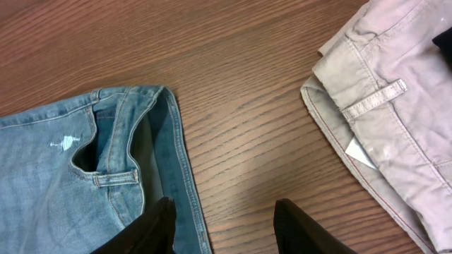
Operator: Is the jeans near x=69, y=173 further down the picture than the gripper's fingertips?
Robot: No
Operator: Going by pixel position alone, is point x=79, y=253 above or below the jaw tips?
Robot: Below
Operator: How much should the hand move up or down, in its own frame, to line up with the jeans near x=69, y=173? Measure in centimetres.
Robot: 9.3 cm down
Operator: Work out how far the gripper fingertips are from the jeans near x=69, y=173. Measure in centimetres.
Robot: 25.4 cm
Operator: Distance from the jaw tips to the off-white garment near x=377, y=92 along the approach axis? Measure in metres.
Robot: 0.124 m
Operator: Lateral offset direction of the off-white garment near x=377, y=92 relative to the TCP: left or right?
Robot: Right
